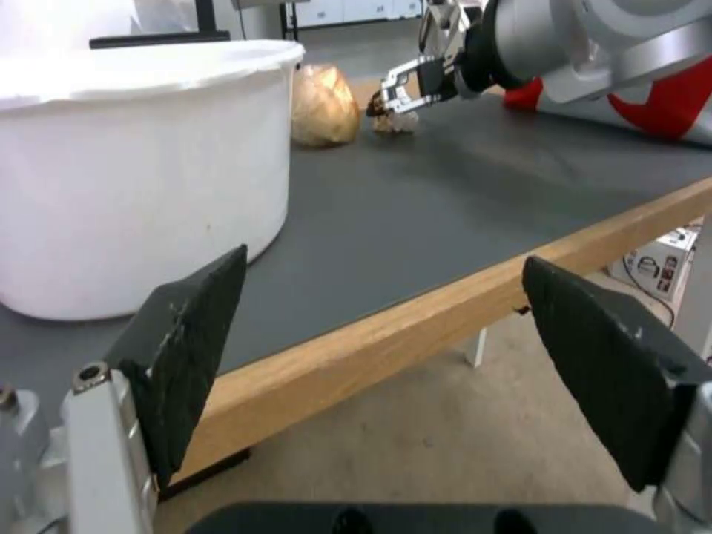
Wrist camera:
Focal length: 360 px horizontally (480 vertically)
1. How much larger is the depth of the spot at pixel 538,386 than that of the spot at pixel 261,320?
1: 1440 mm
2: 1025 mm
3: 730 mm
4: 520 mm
2
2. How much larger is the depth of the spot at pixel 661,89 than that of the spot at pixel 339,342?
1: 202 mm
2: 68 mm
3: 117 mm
1
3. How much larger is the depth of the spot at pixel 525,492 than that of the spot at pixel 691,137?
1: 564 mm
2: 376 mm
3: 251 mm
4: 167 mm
1
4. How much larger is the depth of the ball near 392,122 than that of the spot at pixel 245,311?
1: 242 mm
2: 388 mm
1
